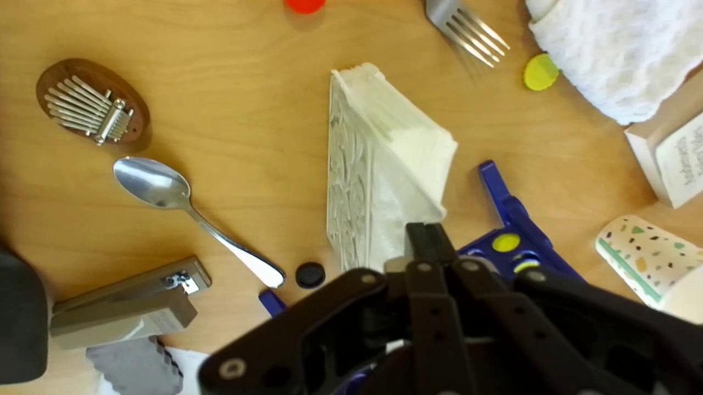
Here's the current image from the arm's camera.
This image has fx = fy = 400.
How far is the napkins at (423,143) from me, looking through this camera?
about 191 mm
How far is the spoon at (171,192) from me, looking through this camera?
about 335 mm
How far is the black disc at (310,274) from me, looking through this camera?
about 421 mm
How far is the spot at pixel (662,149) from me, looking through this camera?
about 386 mm
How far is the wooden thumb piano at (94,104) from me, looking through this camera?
about 283 mm
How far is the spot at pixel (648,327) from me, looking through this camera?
about 97 mm
